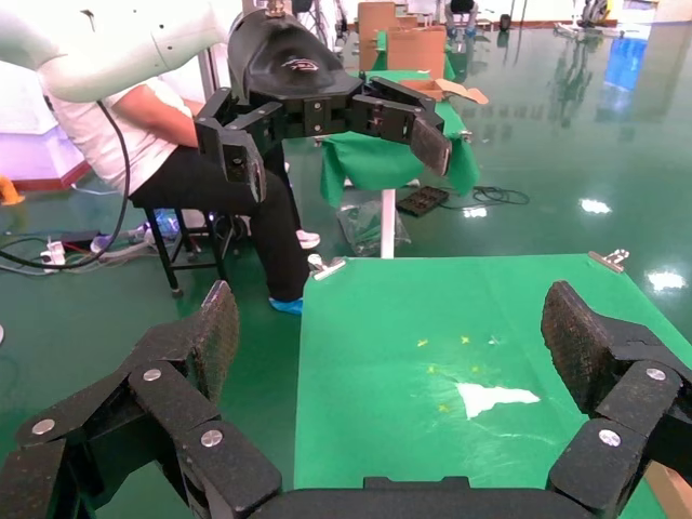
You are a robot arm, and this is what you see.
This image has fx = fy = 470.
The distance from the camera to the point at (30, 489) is 0.074 meters.
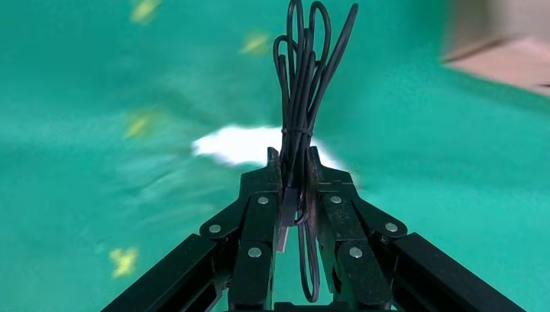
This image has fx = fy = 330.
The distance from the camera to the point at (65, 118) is 0.228 meters.
